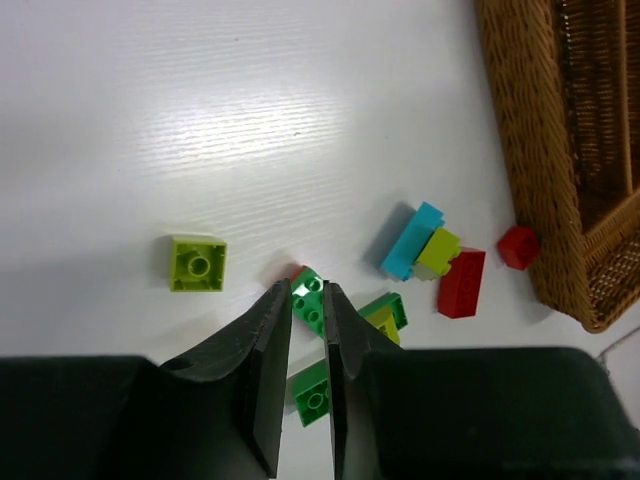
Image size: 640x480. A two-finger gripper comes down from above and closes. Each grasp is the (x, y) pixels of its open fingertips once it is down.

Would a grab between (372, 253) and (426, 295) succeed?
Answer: No

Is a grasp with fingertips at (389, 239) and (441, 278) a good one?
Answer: Yes

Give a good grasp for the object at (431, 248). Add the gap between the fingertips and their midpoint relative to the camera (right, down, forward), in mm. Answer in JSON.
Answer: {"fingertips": [[391, 229], [442, 276]], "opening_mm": 73, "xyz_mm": [75, 11, 311]}

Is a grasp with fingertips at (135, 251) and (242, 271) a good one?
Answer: Yes

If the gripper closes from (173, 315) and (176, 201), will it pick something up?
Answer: Yes

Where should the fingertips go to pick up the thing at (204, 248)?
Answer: [[147, 258], [234, 261]]

